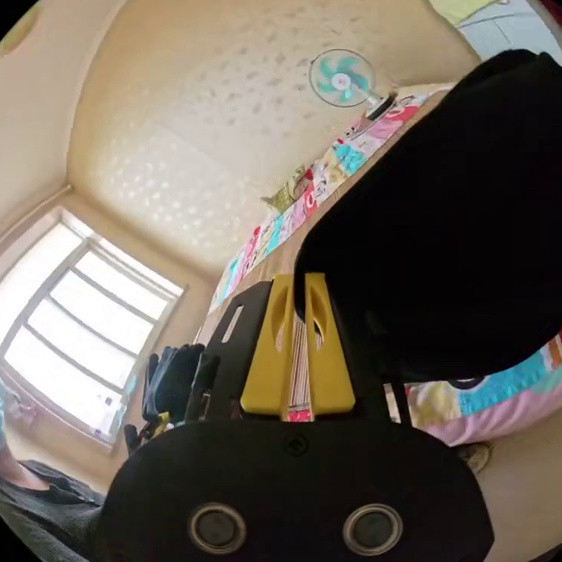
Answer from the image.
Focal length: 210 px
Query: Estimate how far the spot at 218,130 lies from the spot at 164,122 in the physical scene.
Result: ~57 cm
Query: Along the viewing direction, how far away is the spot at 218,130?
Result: ~157 cm
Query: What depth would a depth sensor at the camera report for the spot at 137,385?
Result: ~187 cm
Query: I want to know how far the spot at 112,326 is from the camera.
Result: ~210 cm
